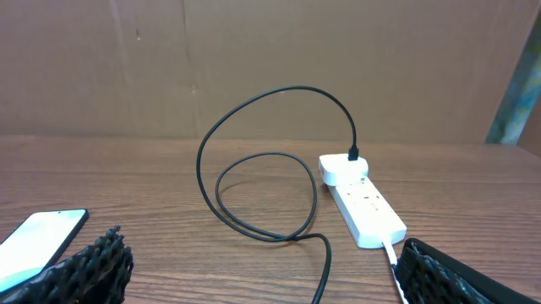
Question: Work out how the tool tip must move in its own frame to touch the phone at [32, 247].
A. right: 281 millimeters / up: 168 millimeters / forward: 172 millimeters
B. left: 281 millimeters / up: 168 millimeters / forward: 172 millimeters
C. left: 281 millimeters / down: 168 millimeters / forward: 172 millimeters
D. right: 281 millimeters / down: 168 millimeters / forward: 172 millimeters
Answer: C

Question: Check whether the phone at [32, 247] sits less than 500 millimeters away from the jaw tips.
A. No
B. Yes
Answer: B

